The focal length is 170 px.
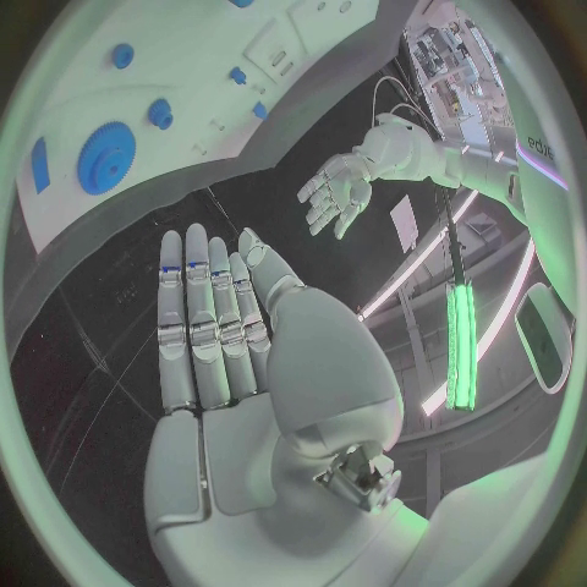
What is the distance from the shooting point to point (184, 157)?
195mm

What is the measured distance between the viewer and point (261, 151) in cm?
44.7

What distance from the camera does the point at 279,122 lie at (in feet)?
1.165

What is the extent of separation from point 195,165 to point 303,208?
85.0 cm

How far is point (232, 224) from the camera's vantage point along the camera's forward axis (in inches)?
39.49

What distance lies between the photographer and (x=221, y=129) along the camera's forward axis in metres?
0.191

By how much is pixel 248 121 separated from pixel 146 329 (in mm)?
721

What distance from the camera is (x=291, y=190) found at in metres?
0.963

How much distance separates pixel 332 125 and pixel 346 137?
0.294ft

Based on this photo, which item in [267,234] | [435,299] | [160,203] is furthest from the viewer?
[435,299]

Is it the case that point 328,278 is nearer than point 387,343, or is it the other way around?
point 328,278

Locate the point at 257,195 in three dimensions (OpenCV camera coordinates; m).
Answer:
(-0.199, -0.491, 0.957)

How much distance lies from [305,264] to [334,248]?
0.740 feet

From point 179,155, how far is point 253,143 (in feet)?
0.805

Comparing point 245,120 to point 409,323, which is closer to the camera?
point 245,120

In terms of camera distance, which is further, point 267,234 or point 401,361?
point 401,361

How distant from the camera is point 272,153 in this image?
0.550 m

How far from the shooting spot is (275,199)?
0.978 meters

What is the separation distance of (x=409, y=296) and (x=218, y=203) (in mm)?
3252

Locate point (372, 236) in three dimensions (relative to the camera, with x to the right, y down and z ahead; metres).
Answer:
(0.609, -0.330, 1.099)

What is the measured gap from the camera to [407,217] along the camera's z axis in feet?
3.504

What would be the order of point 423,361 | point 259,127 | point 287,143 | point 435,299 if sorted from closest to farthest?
point 259,127 < point 287,143 < point 423,361 < point 435,299

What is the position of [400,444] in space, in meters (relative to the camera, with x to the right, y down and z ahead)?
(1.205, 1.318, 1.260)
